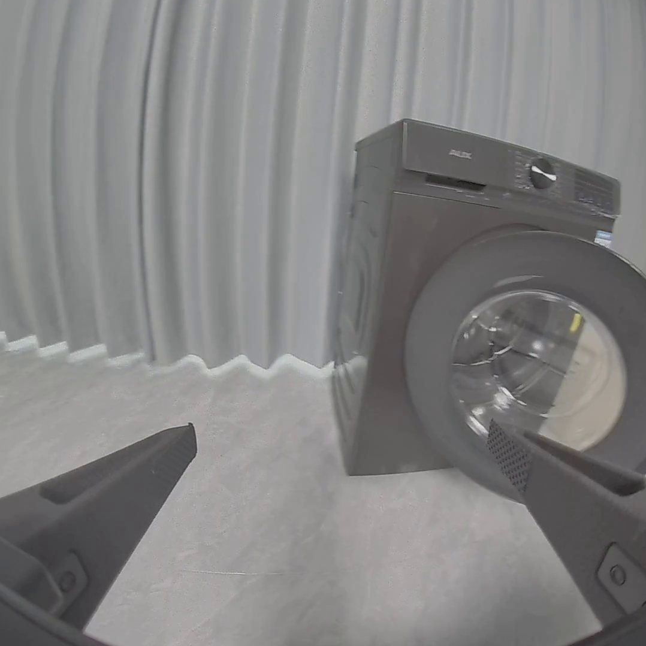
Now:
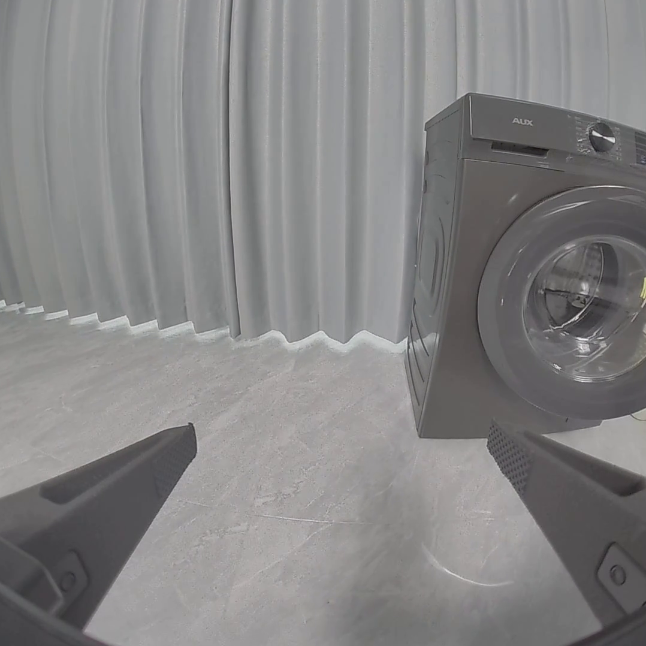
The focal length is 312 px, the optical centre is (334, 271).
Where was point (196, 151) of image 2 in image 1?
[109, 159]
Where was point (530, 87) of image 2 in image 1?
[466, 113]
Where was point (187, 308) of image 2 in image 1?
[98, 330]
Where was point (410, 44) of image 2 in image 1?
[347, 58]
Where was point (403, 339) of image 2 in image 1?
[327, 363]
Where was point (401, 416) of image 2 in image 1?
[327, 452]
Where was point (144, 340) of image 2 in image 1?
[52, 366]
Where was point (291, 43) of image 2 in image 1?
[221, 46]
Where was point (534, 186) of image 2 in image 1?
[468, 222]
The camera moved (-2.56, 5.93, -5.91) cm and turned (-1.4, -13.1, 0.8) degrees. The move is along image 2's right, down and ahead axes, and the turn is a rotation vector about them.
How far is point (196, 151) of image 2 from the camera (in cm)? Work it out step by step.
Match in image 1: (109, 159)
Lens distortion: too large to triangulate
Depth ≈ 101.9 cm
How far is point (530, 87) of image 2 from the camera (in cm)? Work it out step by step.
Match in image 1: (466, 113)
Lens distortion: too large to triangulate
Depth ≈ 88.4 cm
